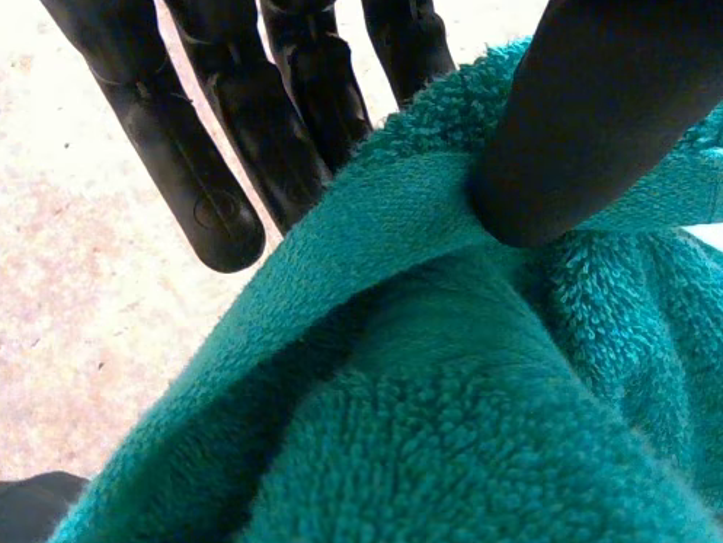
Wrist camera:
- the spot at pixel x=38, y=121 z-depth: 0.57 m.
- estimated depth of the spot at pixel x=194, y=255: 0.64 m.
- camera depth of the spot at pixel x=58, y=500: 0.34 m.
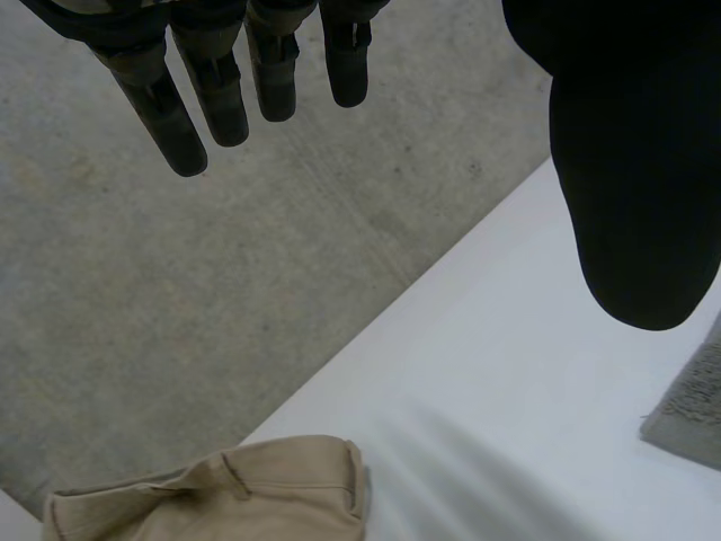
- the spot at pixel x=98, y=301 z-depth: 0.57 m.
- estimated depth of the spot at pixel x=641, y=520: 0.19 m.
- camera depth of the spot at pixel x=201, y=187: 0.60 m.
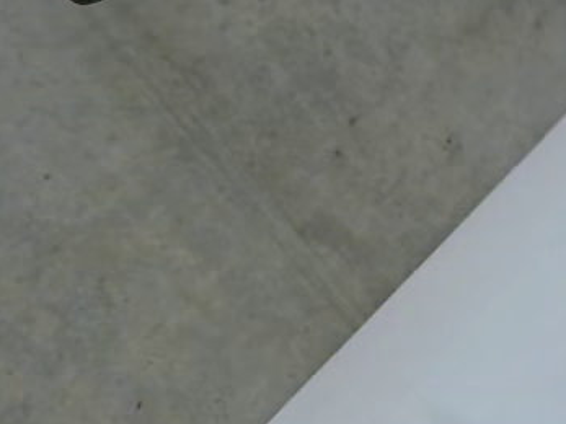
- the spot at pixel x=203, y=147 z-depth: 0.65 m.
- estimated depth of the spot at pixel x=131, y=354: 0.63 m.
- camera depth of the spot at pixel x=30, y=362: 0.61 m.
